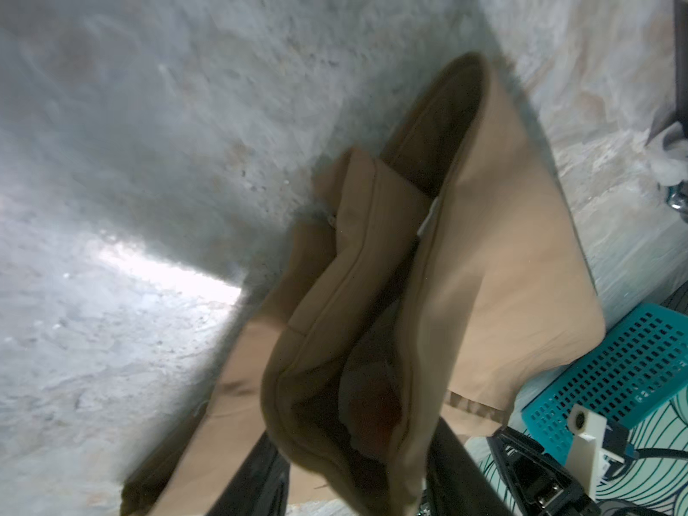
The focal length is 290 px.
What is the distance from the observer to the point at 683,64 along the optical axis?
0.13 metres

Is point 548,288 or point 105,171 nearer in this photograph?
point 105,171

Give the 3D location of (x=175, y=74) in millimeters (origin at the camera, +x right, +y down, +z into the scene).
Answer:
(-36, -37, 64)

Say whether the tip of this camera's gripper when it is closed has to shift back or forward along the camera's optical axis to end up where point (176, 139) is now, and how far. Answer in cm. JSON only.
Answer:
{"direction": "back", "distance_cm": 2.4}

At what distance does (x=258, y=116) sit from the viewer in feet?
0.25

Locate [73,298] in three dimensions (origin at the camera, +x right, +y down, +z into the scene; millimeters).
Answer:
(-72, 10, 81)

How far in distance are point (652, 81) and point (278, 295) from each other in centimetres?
20.2

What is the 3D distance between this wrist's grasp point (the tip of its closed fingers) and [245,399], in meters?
0.05

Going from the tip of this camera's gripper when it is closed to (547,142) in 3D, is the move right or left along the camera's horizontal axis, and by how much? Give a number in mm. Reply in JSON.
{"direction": "right", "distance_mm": 88}

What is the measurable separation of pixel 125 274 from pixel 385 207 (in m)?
0.07

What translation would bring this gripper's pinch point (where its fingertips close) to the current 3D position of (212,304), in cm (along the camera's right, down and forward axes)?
(-4.9, -3.6, 0.6)

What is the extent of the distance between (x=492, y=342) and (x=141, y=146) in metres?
0.21

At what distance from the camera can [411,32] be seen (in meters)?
0.08

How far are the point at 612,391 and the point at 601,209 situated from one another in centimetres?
40.7

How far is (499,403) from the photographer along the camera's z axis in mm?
294

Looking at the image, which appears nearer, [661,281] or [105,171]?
[105,171]

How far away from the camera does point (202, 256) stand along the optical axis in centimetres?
9.0

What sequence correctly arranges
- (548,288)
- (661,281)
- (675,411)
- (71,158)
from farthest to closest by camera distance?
1. (675,411)
2. (661,281)
3. (548,288)
4. (71,158)

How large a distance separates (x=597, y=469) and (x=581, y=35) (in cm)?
41.1

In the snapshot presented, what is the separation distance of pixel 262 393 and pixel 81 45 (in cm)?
8.2

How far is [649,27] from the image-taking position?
4.51 inches

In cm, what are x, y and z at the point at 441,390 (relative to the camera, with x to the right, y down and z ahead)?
(2.7, 3.5, 7.9)

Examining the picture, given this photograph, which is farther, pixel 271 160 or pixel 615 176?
pixel 615 176

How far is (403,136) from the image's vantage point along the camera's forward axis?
0.09 metres

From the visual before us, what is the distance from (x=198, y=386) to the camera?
12.0 cm

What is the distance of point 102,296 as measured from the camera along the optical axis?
0.08 m

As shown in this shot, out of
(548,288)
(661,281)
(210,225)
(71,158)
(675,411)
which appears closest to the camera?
(71,158)
